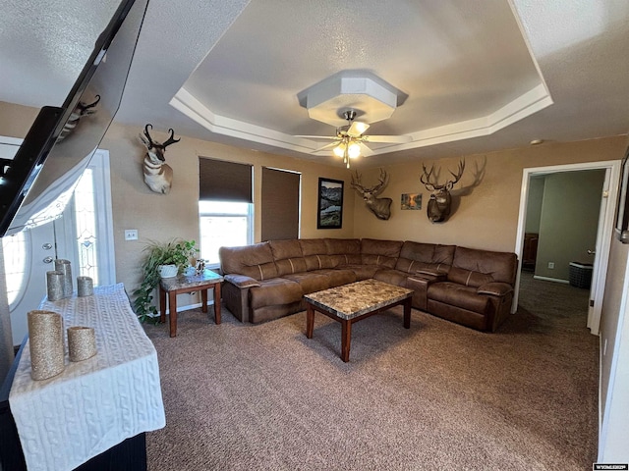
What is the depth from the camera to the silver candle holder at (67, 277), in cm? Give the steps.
Edge pixels: (62, 259), (66, 297)
Real span across the view ≈ 27.5 cm
Apparent span = √((66 − 62)² + (297 − 259)²) = 38 px
Focal length ≈ 250 px
Distance = focal length × real span ÷ apparent span = 250 × 27.5 ÷ 38 = 180.9 cm
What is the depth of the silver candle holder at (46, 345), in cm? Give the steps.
Edge pixels: (44, 309), (47, 379)
Real span across the view ≈ 26.8 cm
Apparent span = √((47 − 44)² + (379 − 309)²) = 70 px
Distance = focal length × real span ÷ apparent span = 250 × 26.8 ÷ 70 = 95.7 cm
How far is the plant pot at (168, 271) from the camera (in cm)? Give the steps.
Edge pixels: (158, 271), (178, 269)
Real span across the view ≈ 24.4 cm
Apparent span = √((178 − 158)² + (271 − 269)²) = 20 px
Distance = focal length × real span ÷ apparent span = 250 × 24.4 ÷ 20 = 305.0 cm
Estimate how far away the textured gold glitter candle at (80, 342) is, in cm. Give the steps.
Edge pixels: (82, 326), (82, 361)
Real span across the view ≈ 15.2 cm
Apparent span = 361 − 326 = 35 px
Distance = focal length × real span ÷ apparent span = 250 × 15.2 ÷ 35 = 108.6 cm
